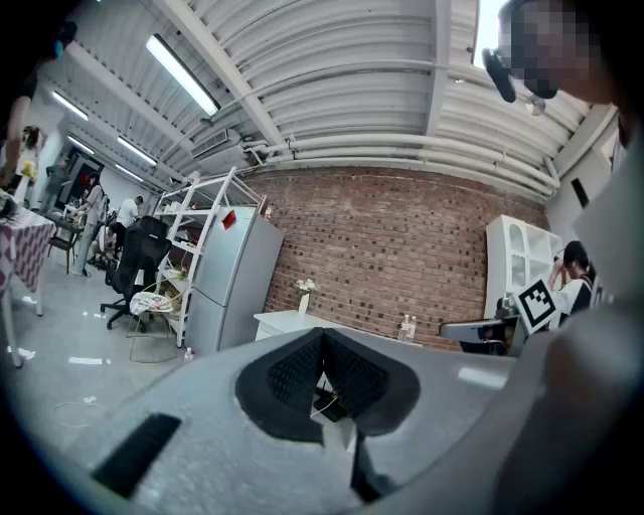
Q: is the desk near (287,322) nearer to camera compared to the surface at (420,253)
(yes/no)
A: yes
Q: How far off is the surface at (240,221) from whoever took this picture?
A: about 119.5 centimeters
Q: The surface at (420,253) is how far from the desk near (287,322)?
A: about 129.6 centimeters
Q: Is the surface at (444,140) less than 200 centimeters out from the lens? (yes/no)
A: yes
